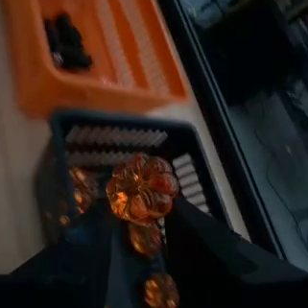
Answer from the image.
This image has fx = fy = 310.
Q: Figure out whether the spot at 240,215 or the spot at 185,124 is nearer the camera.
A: From the camera's viewpoint, the closer of the spot at 185,124 and the spot at 240,215 is the spot at 185,124.
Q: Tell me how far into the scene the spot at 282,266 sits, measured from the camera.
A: The spot at 282,266 is at a depth of 2.6 in.
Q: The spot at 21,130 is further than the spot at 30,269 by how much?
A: The camera's distance to the spot at 21,130 is greater than its distance to the spot at 30,269 by 5.1 in.
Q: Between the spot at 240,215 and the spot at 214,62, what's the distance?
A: The Euclidean distance from the spot at 240,215 to the spot at 214,62 measures 86.7 in.
